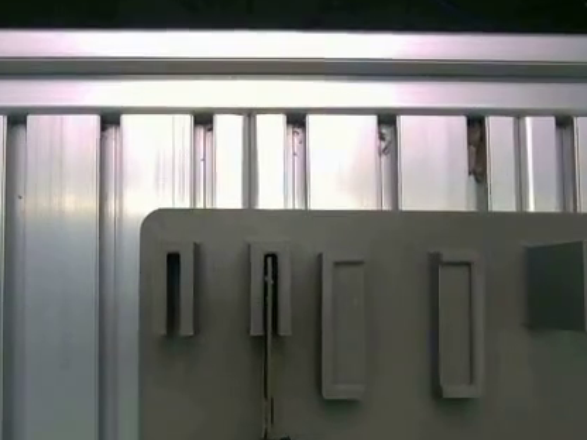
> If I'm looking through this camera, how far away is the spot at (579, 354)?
About 240 millimetres.
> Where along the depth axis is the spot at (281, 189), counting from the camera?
About 241 millimetres.
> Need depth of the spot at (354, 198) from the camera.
About 243 millimetres.
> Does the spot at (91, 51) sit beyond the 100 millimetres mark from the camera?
Yes.
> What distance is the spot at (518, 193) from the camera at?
About 253 millimetres.
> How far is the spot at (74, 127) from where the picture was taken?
About 235 millimetres.
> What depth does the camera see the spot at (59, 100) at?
About 235 millimetres.
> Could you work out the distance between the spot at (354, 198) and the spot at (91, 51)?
About 129 millimetres.
